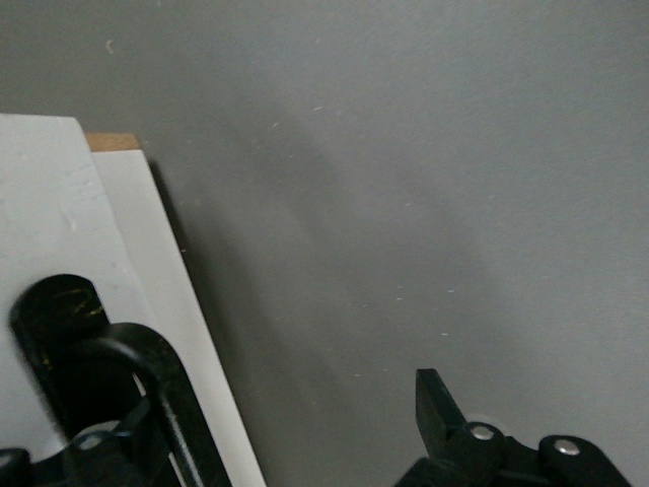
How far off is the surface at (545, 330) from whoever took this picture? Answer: 257mm.
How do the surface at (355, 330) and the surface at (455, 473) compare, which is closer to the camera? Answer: Going with the surface at (455, 473).
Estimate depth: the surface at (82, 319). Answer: Looks like 163mm.
